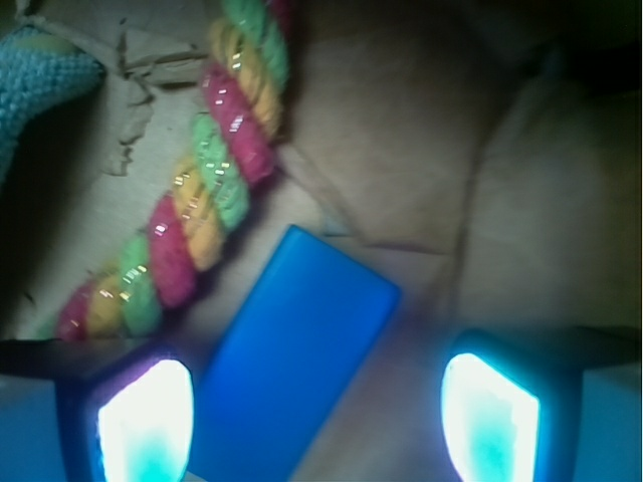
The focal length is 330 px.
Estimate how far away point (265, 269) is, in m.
0.077
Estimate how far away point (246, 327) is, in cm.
7.6
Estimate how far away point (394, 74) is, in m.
0.085
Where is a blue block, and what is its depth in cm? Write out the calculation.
Location: (291, 366)
Endpoints: (224, 337), (335, 403)
Apparent span = sqrt((335 - 224)**2 + (403 - 337)**2) = 129 px
Physical span ~ 3.0 cm
Distance = focal length * physical span / apparent span = 330 * 3.0 / 129 = 7.7 cm
